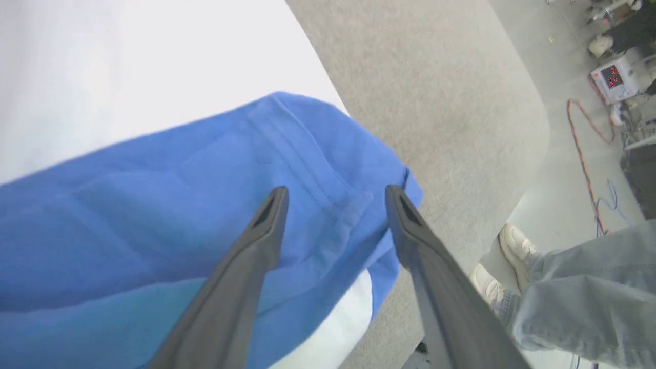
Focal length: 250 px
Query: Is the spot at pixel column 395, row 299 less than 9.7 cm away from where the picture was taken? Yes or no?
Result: no
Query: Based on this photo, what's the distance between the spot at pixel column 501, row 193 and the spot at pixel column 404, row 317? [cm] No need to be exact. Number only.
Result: 19
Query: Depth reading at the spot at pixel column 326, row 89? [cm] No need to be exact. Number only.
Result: 20
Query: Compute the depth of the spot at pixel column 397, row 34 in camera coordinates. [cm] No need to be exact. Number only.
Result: 27
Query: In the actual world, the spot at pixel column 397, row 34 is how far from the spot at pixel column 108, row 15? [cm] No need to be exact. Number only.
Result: 25
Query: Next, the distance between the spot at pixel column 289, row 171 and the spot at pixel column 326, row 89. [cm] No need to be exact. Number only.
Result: 8
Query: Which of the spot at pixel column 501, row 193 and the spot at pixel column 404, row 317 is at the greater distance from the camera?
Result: spot at pixel column 501, row 193
